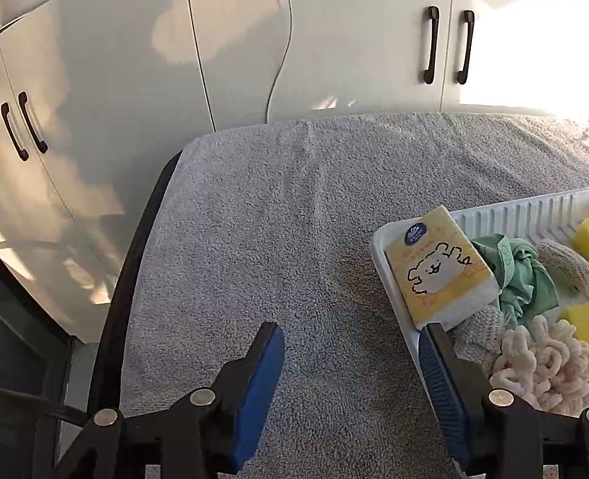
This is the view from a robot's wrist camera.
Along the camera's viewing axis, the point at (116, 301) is 27 centimeters out.
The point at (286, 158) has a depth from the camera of 38 centimeters.
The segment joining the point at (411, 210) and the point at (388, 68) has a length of 30 centimeters.
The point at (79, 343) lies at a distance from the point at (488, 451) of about 137 centimeters.
